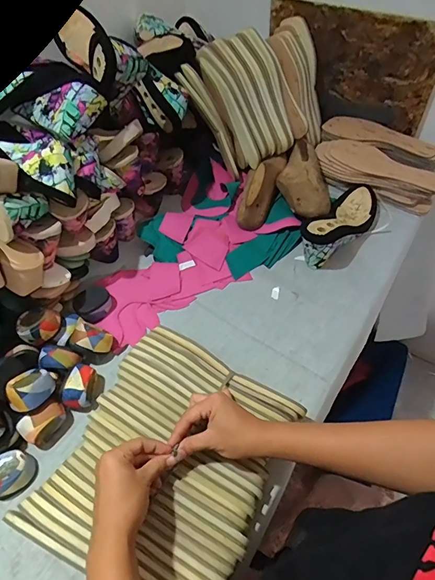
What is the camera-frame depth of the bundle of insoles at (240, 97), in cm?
82.5
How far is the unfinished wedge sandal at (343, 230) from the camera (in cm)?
74.5
